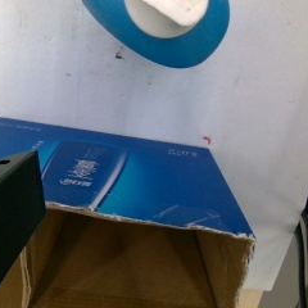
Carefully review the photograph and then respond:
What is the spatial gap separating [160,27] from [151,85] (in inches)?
7.75

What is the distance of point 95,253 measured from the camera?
0.887ft

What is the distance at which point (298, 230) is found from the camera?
375 mm

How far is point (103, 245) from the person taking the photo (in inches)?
11.12

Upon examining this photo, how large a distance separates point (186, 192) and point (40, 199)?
0.136 m

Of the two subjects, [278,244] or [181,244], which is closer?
[181,244]

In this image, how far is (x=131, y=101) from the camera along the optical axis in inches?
12.20

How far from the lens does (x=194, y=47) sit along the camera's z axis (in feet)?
0.445

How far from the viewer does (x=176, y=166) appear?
26.0 centimetres

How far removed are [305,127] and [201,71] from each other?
0.464 feet

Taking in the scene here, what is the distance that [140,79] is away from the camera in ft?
0.988

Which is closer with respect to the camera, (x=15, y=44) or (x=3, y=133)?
(x=3, y=133)

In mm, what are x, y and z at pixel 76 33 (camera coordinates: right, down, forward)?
(-80, -123, 285)

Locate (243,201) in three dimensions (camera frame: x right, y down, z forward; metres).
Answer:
(0.114, 0.060, 0.357)

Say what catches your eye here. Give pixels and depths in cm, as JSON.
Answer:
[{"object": "bottle", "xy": [160, 29], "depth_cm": 11.0}, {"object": "box", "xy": [135, 178], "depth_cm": 22.0}]

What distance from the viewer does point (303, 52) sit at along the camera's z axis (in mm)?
294

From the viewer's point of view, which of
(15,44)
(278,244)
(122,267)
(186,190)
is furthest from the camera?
(278,244)

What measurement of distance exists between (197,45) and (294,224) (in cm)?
32.5
